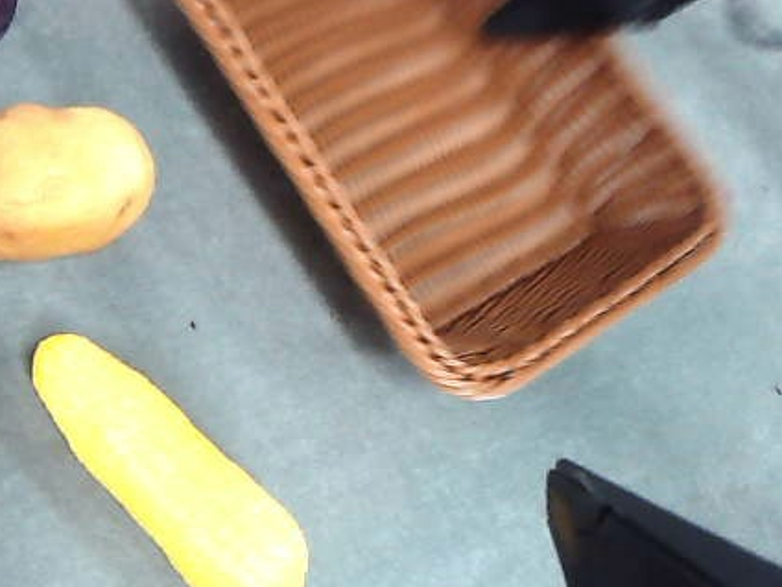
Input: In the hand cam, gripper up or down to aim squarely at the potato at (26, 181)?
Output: In the camera picture, the jaws need to travel toward the potato at (26, 181) by going up.
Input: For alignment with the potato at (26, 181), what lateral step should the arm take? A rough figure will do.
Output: The lateral offset of the potato at (26, 181) from the gripper fingertips is 4 inches to the left.
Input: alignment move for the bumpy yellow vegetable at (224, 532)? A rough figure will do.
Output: In the wrist camera view, aligning the jaws with the bumpy yellow vegetable at (224, 532) takes a move of 1 inch to the left and 4 inches down.
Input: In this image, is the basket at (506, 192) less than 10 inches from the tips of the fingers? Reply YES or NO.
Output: NO
